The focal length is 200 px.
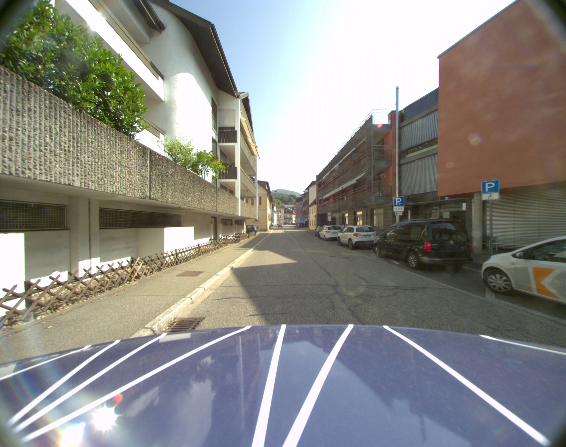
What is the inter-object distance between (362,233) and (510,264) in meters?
8.33

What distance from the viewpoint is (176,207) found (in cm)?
647

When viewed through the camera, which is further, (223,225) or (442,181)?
(223,225)

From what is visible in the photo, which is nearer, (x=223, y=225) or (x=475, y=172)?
(x=475, y=172)

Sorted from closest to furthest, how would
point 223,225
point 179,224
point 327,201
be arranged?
point 179,224
point 223,225
point 327,201

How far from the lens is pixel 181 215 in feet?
33.0

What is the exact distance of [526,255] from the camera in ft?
13.3

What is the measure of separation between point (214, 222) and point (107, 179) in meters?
11.3

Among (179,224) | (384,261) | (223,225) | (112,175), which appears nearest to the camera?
(112,175)

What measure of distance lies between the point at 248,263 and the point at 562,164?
1211cm

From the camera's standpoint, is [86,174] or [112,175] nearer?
[86,174]

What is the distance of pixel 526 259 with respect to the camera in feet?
13.5

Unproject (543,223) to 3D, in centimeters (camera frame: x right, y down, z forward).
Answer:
(1182, -11, 905)

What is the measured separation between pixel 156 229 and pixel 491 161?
1473cm

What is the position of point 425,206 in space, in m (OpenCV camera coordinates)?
(11.11, -1.53, 15.59)

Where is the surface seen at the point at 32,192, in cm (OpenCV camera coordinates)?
(-370, -49, 293)

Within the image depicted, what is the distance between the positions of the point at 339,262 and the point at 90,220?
336 inches

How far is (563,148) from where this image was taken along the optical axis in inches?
275

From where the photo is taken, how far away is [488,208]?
1079cm

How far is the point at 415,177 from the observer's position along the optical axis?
48.1ft

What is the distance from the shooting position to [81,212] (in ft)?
16.2

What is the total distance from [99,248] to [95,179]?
2954 millimetres

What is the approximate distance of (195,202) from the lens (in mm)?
7745
